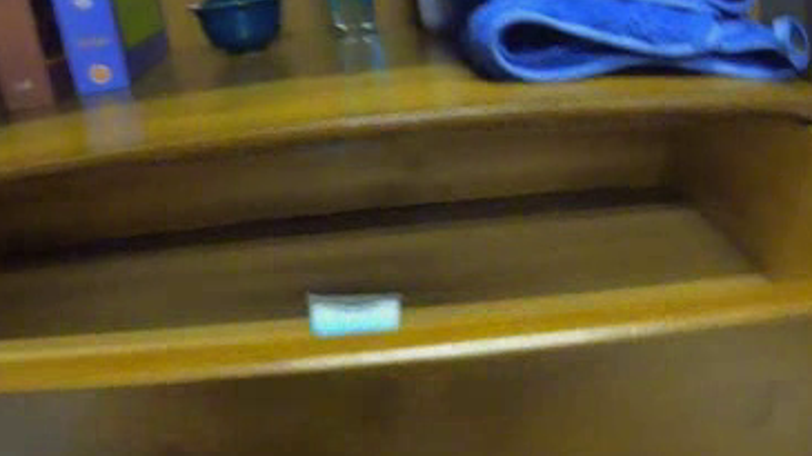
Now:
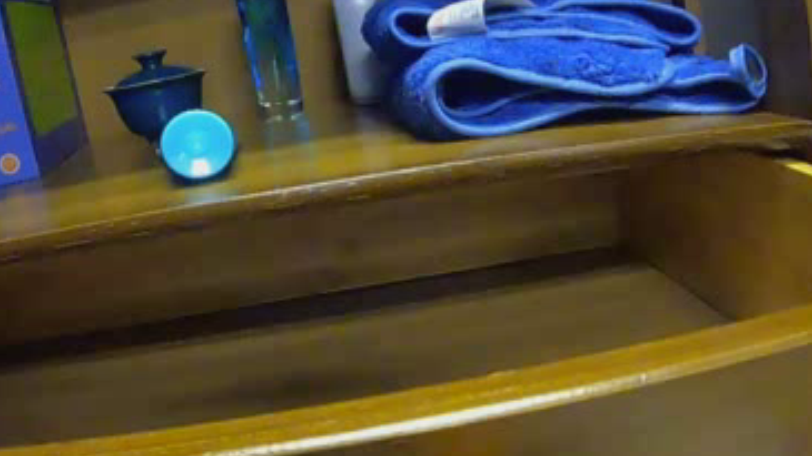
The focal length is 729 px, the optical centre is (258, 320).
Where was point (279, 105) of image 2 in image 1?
[354, 28]
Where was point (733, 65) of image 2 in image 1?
[777, 35]
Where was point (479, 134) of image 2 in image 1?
[536, 79]
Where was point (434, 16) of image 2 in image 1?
out of view
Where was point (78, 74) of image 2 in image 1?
out of view
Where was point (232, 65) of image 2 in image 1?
out of view
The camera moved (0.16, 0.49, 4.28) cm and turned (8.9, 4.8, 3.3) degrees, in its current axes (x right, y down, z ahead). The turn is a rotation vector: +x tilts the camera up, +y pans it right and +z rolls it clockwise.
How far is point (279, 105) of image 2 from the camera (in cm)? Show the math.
Same point in image 1: (354, 28)
Lens distortion: too large to triangulate
Depth ≈ 49.1 cm
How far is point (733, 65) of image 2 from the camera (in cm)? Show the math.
Same point in image 1: (777, 35)
Lens distortion: too large to triangulate
Depth ≈ 26.5 cm
